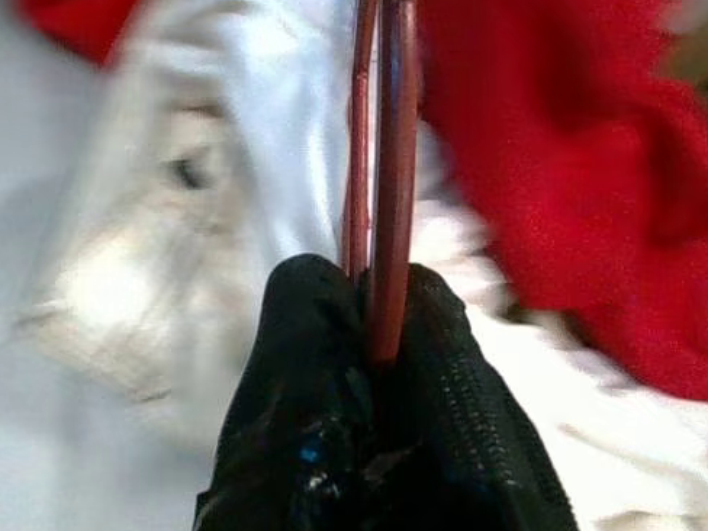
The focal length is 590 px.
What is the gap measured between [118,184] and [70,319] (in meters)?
0.08

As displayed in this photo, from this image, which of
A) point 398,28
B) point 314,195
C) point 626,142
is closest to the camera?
point 398,28

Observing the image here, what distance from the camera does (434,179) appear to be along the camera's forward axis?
249mm

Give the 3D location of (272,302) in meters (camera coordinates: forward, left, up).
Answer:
(0.078, 0.011, -0.005)

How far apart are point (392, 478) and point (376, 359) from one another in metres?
0.01

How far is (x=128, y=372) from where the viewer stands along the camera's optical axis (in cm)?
20.2

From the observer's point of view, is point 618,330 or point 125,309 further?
point 618,330

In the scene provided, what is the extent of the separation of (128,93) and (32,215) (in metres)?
0.07

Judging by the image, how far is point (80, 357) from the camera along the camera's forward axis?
19.8cm

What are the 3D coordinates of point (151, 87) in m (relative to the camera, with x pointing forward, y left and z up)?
(0.246, 0.088, 0.077)

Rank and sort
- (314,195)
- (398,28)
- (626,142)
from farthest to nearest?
(626,142) → (314,195) → (398,28)

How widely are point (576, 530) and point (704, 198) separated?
0.971 ft

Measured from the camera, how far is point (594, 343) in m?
0.32

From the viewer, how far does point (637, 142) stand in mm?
301

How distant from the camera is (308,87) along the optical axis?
7.73 inches

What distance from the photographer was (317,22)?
21.0cm

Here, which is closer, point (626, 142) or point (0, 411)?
point (0, 411)

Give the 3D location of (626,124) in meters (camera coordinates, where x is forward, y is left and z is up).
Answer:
(0.289, -0.131, 0.069)

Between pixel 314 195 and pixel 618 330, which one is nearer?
pixel 314 195

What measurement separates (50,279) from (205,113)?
0.11 meters

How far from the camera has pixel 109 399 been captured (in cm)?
22.0

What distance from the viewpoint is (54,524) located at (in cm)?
19.5

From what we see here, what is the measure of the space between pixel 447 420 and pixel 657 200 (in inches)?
11.58
